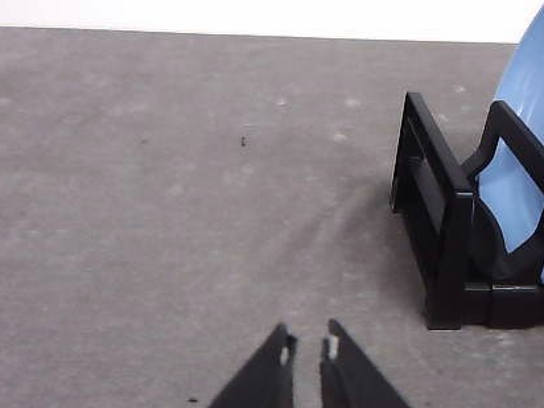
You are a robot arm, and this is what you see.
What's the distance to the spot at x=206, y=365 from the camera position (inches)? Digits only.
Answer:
10.9
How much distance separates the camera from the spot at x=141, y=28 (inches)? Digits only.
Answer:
29.0
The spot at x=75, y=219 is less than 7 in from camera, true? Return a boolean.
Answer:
False
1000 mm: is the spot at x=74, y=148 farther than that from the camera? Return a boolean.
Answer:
False
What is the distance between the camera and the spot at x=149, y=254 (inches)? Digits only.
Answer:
13.7
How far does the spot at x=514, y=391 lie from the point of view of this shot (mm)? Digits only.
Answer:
264
